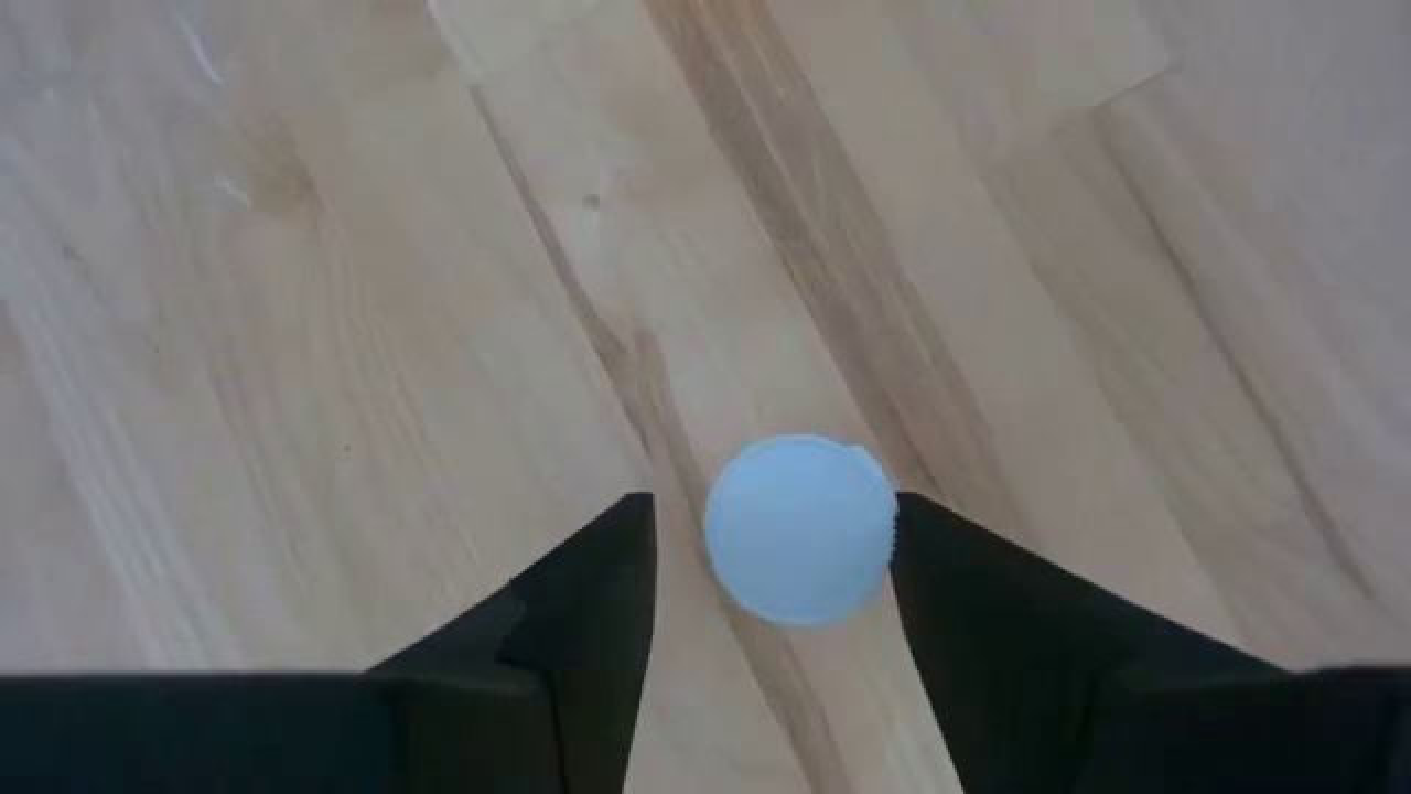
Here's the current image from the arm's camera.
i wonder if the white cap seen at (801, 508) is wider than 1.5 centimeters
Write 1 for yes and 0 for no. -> 1
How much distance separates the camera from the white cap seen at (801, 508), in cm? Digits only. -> 10
